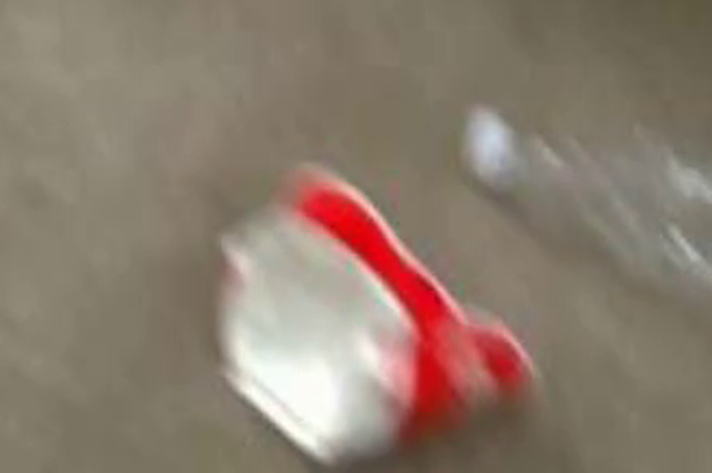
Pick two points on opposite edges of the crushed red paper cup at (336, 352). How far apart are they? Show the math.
Actual size ≈ 10.3 cm
Edges: (273, 422), (419, 264)
Size in the image = √((419 - 273)² + (422 - 264)²) = 215 px
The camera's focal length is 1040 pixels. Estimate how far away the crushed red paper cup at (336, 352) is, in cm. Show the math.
Distance = focal length · actual size / size in the image = 1040 · 10.3 / 215 = 49.8 cm
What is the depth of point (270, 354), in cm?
50.8
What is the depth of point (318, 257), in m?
0.498
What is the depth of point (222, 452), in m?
0.505
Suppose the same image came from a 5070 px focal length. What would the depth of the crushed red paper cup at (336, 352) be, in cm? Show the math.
Distance = focal length · actual size / size in the image = 5070 · 10.3 / 215 = 242.9 cm
